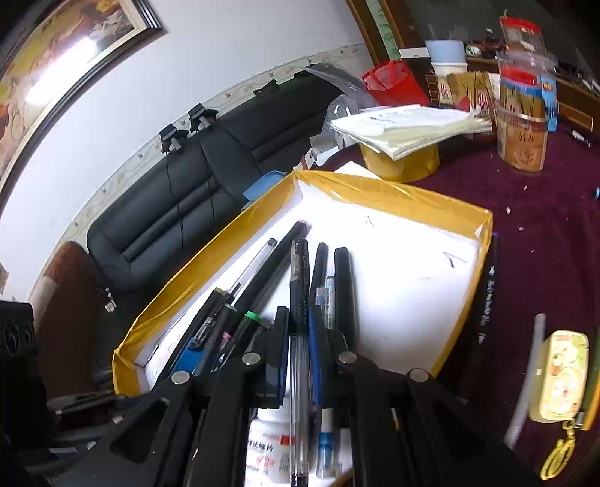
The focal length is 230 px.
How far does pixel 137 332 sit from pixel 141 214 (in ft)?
3.092

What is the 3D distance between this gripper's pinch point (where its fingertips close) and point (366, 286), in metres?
0.073

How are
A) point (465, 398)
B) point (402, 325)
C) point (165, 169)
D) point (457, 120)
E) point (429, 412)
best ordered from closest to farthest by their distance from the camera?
point (429, 412)
point (465, 398)
point (402, 325)
point (457, 120)
point (165, 169)

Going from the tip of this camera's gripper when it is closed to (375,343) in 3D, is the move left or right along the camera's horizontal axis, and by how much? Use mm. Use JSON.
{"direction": "right", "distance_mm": 52}

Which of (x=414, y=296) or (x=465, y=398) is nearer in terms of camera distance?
(x=465, y=398)

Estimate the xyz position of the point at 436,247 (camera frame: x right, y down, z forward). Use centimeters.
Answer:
(11.8, -0.4, 17.4)

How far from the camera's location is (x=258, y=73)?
1.040m

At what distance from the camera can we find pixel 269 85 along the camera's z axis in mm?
1060

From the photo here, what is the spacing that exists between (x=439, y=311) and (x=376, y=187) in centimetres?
12.8

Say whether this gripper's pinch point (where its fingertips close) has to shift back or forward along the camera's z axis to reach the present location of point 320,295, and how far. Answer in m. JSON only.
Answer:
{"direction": "forward", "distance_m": 0.048}

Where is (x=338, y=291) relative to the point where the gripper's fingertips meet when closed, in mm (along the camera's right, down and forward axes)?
(29, -6, 46)

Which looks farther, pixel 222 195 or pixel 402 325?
pixel 222 195

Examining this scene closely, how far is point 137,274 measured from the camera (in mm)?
923

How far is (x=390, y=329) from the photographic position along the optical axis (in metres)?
0.148

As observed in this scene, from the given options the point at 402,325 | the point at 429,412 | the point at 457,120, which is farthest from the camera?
the point at 457,120

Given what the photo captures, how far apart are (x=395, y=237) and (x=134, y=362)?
0.307m

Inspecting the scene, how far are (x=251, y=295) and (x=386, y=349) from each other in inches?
4.73

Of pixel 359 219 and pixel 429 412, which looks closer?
pixel 429 412

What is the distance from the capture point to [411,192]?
18.1cm

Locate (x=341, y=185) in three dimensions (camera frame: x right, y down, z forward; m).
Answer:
(0.046, -0.072, 0.239)

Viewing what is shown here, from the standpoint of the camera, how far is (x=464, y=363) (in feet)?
0.339

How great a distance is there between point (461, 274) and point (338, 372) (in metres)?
0.140

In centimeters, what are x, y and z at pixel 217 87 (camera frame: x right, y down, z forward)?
(-45.6, -91.9, 98.3)

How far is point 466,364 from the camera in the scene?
10.3cm

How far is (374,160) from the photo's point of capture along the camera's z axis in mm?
264

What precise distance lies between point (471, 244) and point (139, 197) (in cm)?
119.5

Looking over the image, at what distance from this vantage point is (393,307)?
0.517 ft
